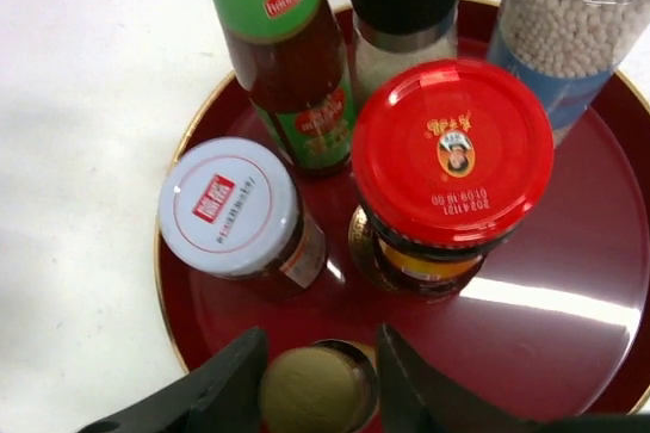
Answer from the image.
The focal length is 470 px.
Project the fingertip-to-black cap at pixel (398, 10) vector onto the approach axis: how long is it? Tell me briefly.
Approx. 12.7 centimetres.
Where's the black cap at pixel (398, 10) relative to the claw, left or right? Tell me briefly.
That's right.
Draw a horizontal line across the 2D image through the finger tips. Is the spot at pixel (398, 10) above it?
Yes.
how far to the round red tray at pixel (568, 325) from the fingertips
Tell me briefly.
Approximately 18.1 centimetres.
